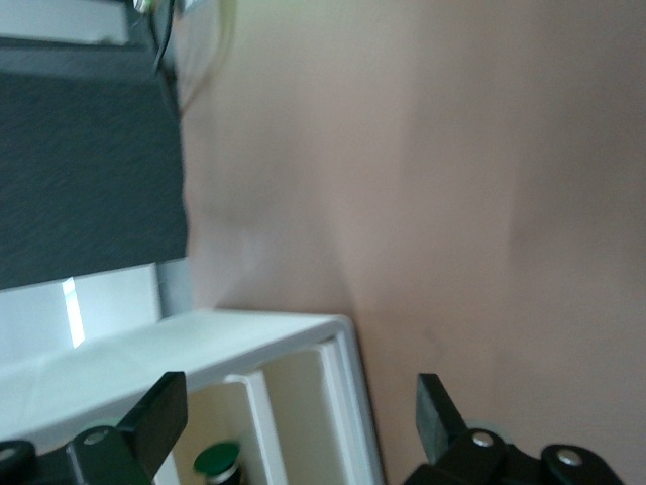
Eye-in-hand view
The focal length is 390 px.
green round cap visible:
true
